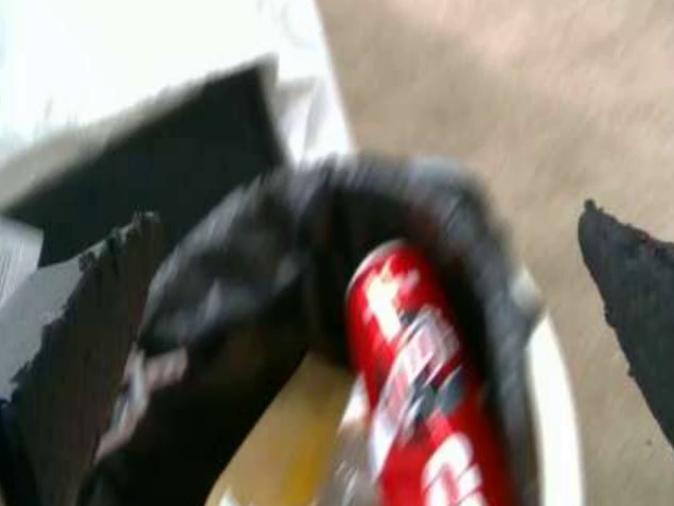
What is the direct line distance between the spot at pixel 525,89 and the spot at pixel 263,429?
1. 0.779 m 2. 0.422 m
1. 0.779 m
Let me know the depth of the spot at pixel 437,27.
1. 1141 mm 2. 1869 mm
1. 1141 mm
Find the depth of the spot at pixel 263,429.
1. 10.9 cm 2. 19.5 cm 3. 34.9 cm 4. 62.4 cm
3. 34.9 cm
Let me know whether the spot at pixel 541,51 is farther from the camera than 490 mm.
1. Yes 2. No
1. Yes
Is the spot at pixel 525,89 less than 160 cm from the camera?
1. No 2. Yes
2. Yes
